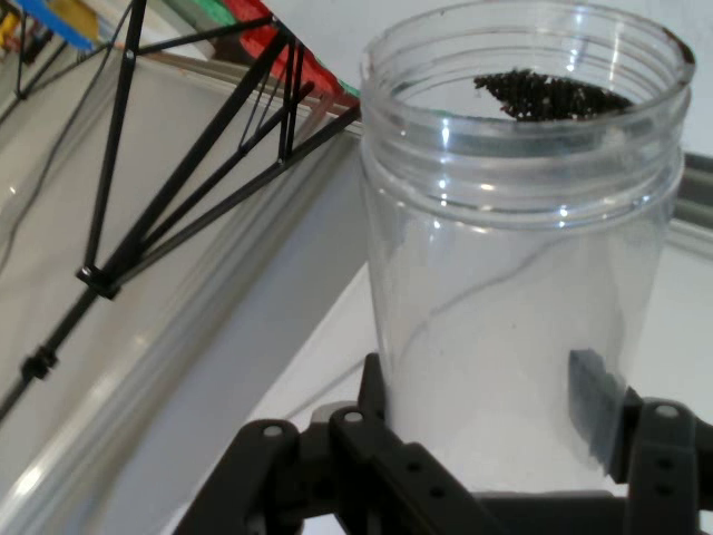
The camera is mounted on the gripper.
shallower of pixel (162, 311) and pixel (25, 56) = pixel (162, 311)
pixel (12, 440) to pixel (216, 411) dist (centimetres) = 69
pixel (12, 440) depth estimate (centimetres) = 145
